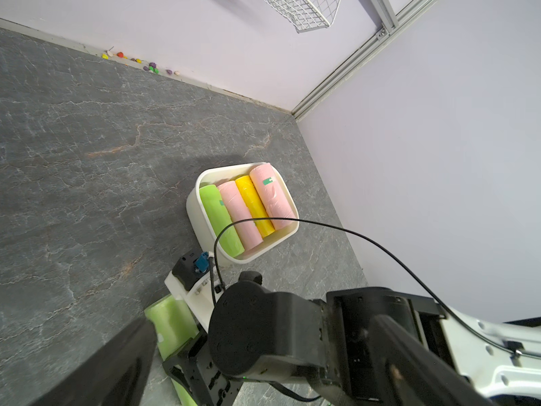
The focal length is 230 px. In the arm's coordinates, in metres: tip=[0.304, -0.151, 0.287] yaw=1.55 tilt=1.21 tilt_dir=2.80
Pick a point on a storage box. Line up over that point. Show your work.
Storage box: at (192, 214)
Going straight down, the gripper lands at: (104, 359)
Gap right in the image ≈ 0.062 m
Gap up in the image ≈ 0.196 m
Image right, in the arm's axes = (cos(yaw), sin(yaw)) = (cos(1.55), sin(1.55)) = (0.021, 1.000)
Image up, in the arm's axes = (-sin(yaw), cos(yaw)) = (-1.000, 0.021)
Move = gap right × image right + gap up × image up = 0.062 × (0.021, 1.000) + 0.196 × (-1.000, 0.021) = (-0.195, 0.066) m
Target = tip + move = (0.304, -0.151) + (-0.195, 0.066) = (0.109, -0.085) m
Distance to move = √((-0.195)² + 0.066²) = 0.206 m
Lined up already (within 0.02 m)? 0.206 ≥ 0.02, so no
